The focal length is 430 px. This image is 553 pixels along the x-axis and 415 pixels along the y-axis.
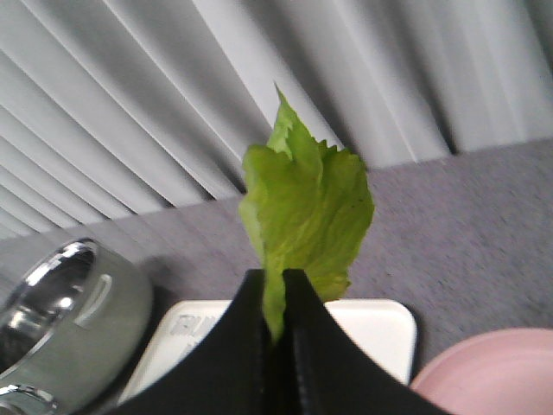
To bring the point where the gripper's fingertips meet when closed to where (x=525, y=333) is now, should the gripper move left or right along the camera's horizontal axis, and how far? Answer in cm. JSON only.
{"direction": "right", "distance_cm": 19.6}

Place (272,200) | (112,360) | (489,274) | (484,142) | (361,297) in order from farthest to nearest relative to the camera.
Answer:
(112,360), (484,142), (361,297), (489,274), (272,200)

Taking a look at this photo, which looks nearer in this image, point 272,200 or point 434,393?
point 272,200

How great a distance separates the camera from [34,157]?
37.69 inches

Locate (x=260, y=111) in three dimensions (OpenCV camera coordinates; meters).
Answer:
(-0.023, -0.123, 0.643)

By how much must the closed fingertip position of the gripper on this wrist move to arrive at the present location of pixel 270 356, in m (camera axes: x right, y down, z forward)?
(-0.001, 0.004, -0.030)

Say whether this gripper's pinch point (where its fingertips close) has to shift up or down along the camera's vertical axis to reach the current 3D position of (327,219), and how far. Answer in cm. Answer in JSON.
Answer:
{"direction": "up", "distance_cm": 2.4}

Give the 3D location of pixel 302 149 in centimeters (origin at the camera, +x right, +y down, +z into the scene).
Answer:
(0.7, -1.1, 10.5)

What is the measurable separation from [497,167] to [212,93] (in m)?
0.389

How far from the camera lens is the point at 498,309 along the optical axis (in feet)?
1.282

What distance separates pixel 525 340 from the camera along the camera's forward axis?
0.338 meters

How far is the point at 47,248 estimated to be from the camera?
3.851 feet

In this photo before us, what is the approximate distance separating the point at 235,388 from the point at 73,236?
1194mm

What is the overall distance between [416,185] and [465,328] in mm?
217

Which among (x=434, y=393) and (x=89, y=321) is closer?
(x=434, y=393)

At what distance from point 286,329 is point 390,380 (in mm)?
31

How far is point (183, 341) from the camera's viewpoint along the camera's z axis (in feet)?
1.933

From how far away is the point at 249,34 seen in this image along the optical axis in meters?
0.518

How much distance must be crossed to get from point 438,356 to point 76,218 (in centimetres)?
105.4

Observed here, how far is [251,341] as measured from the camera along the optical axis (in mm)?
80

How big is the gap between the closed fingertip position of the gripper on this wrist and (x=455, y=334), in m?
0.336

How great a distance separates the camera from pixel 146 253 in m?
0.837

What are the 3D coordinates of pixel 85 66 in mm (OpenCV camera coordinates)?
(-292, -196, 662)

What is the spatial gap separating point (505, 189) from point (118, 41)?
1.826 ft

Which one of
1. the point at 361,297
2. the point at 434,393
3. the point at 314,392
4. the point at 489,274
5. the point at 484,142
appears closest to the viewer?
the point at 314,392

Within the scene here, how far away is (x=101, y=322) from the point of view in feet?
1.874

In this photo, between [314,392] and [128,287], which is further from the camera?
[128,287]
